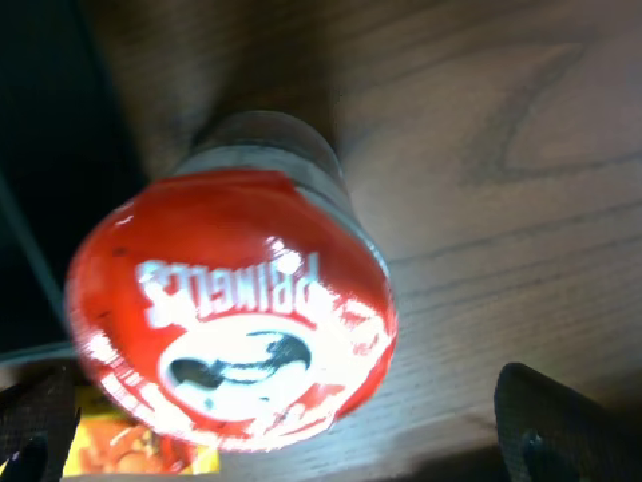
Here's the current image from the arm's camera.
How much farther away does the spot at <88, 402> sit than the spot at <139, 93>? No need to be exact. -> ~31 mm
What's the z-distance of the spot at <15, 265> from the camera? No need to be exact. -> ~187 mm
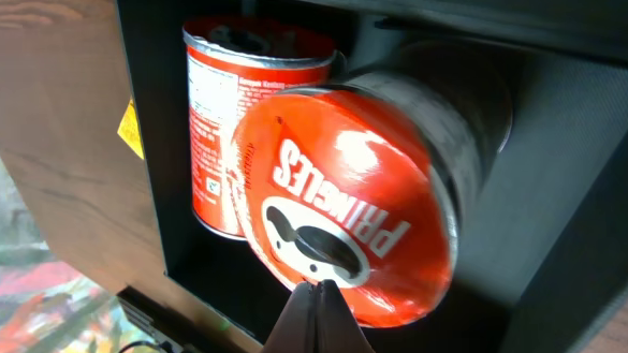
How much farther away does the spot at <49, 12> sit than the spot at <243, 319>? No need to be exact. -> ~129 mm
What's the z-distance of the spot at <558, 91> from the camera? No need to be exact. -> ~136 mm
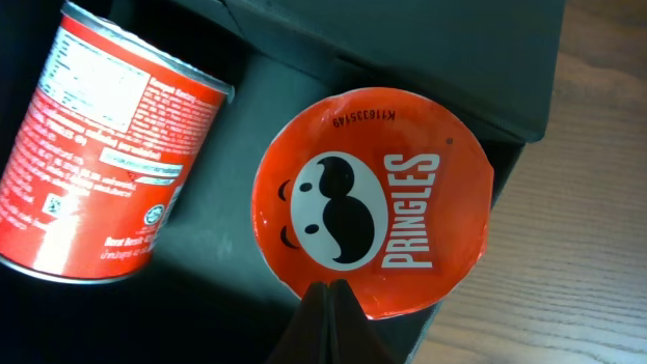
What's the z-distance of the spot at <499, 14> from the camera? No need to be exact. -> ~114 mm
